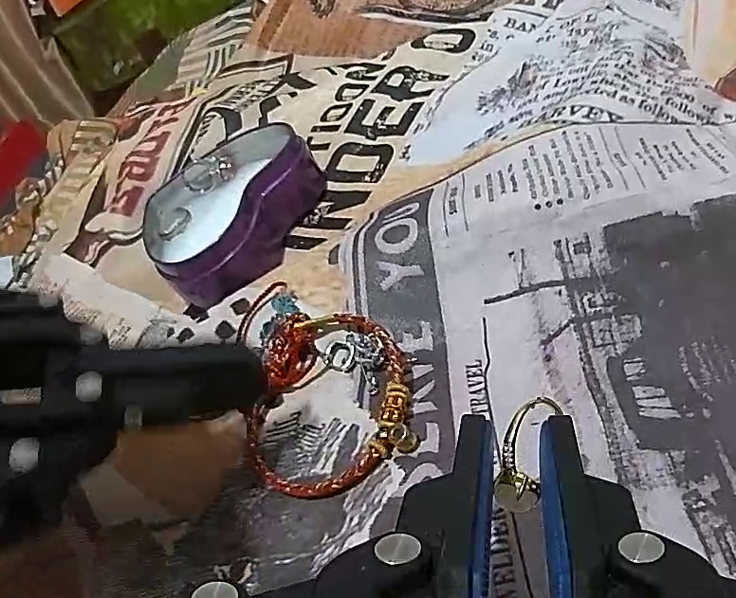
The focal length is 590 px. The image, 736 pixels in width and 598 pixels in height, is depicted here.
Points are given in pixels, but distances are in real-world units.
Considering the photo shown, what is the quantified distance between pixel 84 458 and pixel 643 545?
11.0 centimetres

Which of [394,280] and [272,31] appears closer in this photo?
[394,280]

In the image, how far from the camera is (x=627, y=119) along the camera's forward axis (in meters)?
0.215

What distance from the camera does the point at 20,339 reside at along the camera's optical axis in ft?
0.478

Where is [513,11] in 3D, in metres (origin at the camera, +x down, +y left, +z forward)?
(-0.190, -0.088, 0.344)

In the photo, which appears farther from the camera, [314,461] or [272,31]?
[272,31]

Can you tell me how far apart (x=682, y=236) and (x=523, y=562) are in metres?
0.122

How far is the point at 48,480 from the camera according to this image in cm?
10.3

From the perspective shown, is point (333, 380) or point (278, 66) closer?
point (333, 380)

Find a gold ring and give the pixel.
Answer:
(520, 485)

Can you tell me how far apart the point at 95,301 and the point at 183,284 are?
0.095 metres

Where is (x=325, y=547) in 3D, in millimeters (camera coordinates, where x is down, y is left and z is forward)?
(62, 13, 140)

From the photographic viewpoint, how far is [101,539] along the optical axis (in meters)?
0.161

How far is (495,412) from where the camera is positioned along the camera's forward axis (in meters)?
0.155

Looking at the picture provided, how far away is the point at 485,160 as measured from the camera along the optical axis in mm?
225

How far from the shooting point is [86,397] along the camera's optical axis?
0.129m

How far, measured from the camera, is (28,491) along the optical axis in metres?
0.099

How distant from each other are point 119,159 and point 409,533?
0.408 metres
